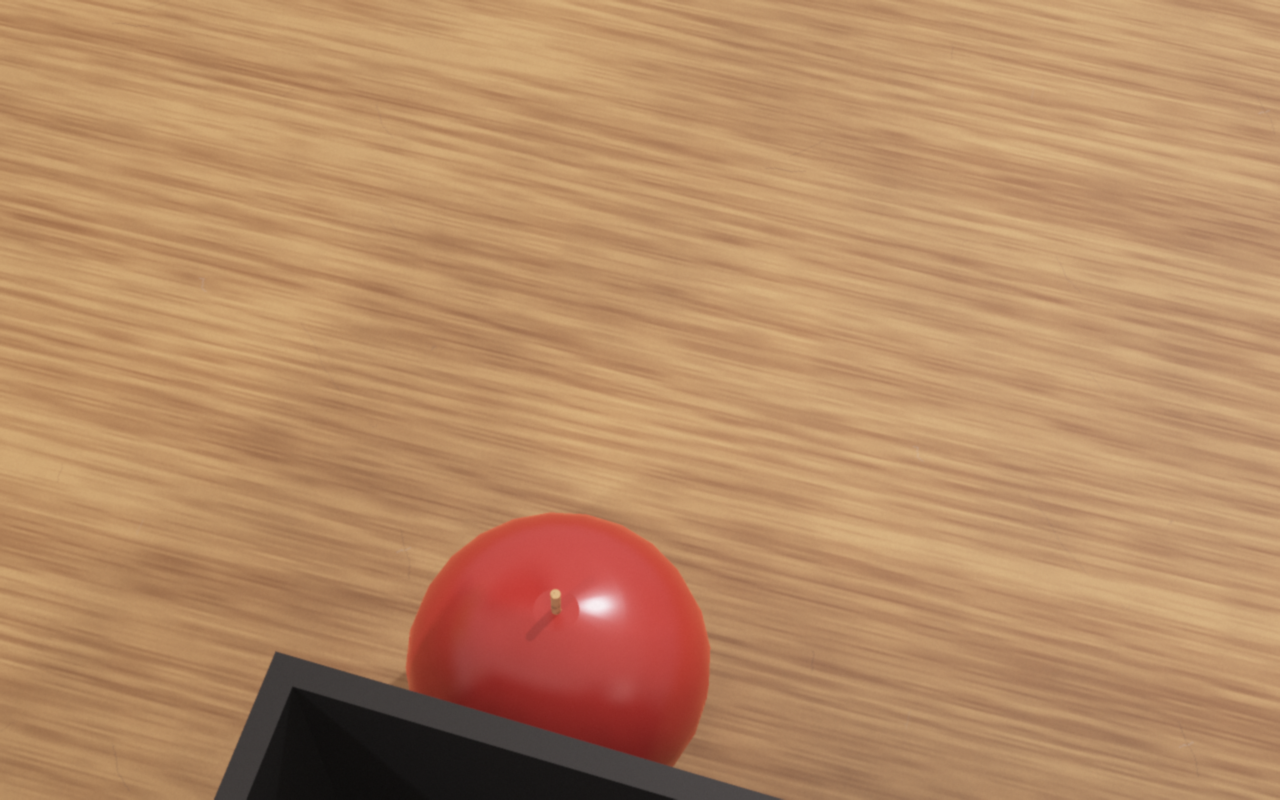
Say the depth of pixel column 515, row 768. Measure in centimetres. 41.7 centimetres.
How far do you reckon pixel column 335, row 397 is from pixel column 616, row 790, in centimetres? 21.5 centimetres.
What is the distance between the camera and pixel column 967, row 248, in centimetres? 61.6 centimetres.
